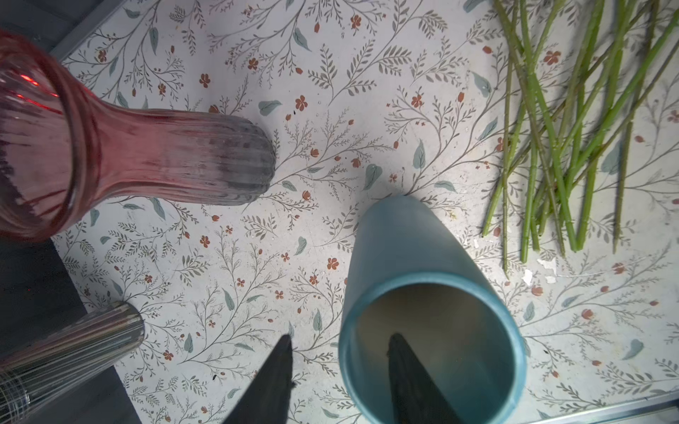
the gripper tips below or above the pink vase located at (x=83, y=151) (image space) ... below
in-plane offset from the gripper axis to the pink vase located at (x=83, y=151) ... left 4.9 in / up 2.4 in
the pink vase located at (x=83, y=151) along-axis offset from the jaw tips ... 2.1 in
